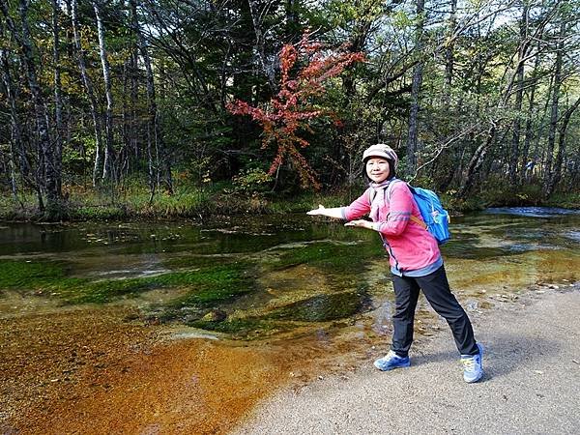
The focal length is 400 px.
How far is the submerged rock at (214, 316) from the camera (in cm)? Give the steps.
Opposite edges: (202, 317), (226, 317)
Physical size ≈ 25.6 cm
Size in pixels = 226 - 202 = 24 px
Depth = focal length * physical size / size in pixels = 400 * 25.6 / 24 = 426.7 cm
